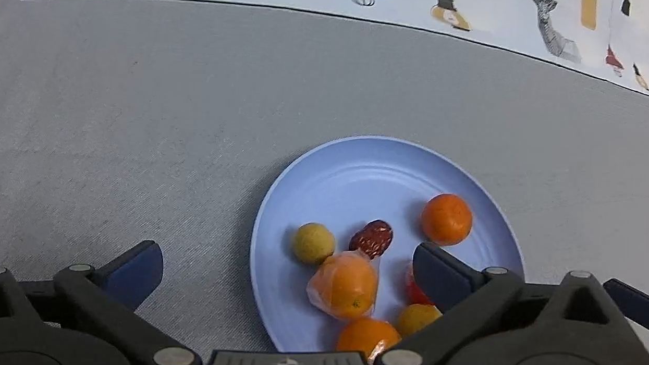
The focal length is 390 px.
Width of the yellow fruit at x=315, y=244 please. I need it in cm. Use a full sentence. The estimated width of the yellow fruit at x=315, y=244 is 2.5 centimetres.
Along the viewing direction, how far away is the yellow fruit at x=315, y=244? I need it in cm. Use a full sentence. From the lens, the yellow fruit at x=315, y=244 is about 22.3 centimetres away.
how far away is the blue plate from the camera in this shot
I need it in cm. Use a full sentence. The blue plate appears at a camera distance of 27.7 centimetres.
